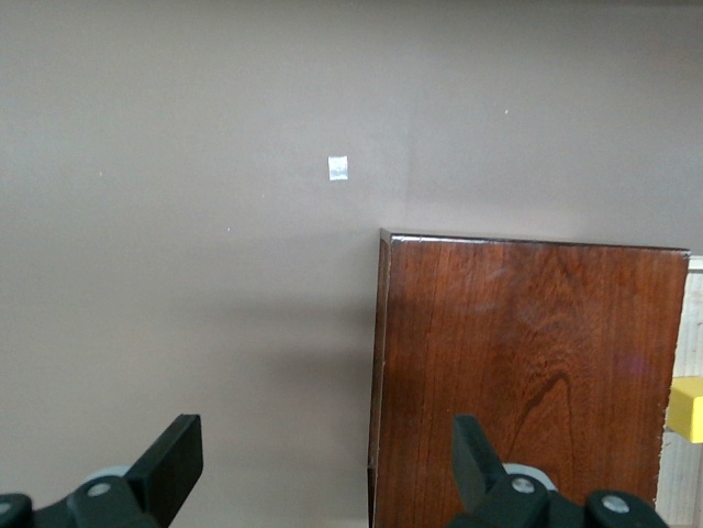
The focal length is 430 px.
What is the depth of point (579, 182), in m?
0.557
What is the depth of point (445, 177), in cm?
55.6
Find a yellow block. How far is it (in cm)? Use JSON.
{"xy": [684, 418], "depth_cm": 42.8}
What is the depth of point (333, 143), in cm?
55.1
